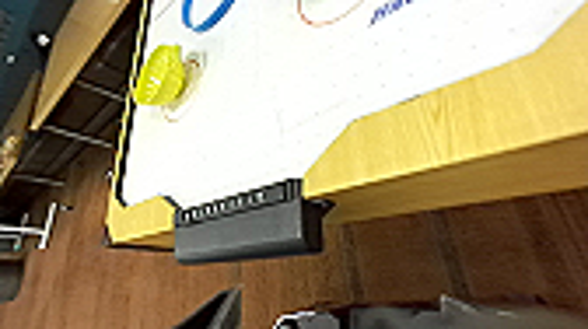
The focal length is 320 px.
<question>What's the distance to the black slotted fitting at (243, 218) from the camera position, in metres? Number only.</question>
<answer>0.342</answer>
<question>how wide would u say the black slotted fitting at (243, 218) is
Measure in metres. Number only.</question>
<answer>0.069</answer>
